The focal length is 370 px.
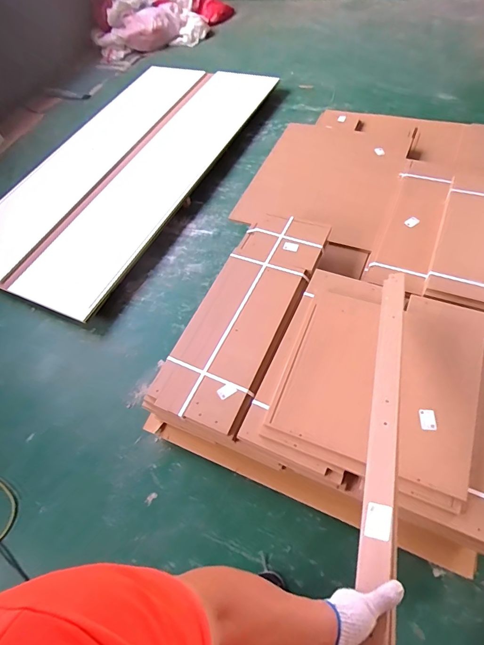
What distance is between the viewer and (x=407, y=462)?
1.105 metres

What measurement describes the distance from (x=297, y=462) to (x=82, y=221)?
1785 millimetres

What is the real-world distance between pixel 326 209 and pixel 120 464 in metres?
1.466

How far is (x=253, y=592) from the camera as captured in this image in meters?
0.452

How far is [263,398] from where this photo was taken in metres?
1.286

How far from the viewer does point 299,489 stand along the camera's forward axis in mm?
1353

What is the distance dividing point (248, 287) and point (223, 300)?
0.115 m

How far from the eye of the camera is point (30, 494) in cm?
151.0

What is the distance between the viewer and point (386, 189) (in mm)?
1908

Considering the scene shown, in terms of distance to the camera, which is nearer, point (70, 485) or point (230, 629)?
point (230, 629)

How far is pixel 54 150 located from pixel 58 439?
176.0 cm

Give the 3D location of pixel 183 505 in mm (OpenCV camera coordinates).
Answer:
(-224, 700, 1426)

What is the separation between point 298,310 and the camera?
146.4 centimetres

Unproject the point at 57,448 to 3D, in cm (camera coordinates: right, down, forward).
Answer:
(-79.5, 54.4, 160.3)

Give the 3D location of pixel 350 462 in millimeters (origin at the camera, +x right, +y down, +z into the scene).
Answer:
(337, 433, 1153)

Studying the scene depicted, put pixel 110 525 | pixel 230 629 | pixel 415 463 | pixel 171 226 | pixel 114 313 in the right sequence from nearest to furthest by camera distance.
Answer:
pixel 230 629
pixel 415 463
pixel 110 525
pixel 114 313
pixel 171 226

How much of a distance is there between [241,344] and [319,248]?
1.881 feet

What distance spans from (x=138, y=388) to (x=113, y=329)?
13.89 inches

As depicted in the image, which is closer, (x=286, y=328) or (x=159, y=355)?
(x=286, y=328)

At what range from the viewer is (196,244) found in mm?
2129

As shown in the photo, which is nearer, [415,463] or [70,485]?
[415,463]

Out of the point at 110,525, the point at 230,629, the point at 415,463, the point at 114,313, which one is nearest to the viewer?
the point at 230,629

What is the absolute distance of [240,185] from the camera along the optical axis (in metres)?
2.340
